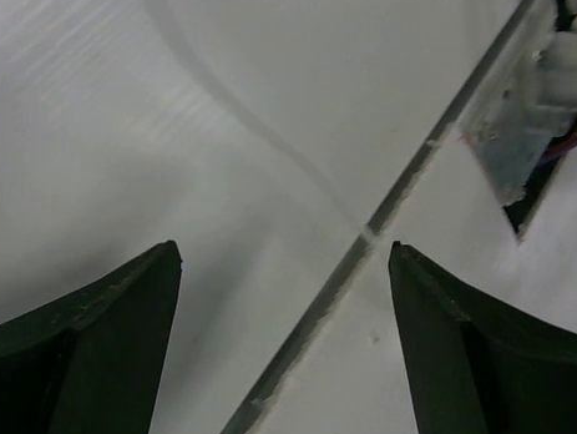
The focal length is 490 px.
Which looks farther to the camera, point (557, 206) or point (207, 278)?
point (557, 206)

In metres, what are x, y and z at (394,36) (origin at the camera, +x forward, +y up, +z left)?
(0.233, 0.088, -0.052)

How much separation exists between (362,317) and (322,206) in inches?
2.79

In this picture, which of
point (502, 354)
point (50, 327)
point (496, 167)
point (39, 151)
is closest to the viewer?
point (502, 354)

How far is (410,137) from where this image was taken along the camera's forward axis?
0.26 meters

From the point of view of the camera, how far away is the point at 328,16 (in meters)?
0.21

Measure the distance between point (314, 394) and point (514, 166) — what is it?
0.632ft

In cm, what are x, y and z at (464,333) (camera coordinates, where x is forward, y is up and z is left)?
(8.1, -1.9, -2.9)

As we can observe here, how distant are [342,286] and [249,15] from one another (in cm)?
13.9

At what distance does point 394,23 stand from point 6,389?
8.67 inches

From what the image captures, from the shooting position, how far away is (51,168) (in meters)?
0.16

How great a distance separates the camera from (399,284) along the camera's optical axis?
13.6 cm

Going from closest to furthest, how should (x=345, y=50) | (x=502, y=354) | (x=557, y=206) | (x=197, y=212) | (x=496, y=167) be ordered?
(x=502, y=354) < (x=197, y=212) < (x=345, y=50) < (x=496, y=167) < (x=557, y=206)

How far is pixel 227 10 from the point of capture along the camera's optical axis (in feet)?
0.58

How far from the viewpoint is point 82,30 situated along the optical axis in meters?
0.15

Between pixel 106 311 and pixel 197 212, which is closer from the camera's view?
pixel 106 311

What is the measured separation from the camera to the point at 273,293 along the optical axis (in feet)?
0.75

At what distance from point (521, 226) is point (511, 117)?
92mm

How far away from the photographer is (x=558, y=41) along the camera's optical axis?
0.29 m

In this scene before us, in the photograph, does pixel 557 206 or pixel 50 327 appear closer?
pixel 50 327

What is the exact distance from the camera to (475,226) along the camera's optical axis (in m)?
0.31

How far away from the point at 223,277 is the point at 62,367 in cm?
12.8

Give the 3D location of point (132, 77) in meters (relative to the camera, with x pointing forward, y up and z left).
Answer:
(0.165, 0.047, 0.053)
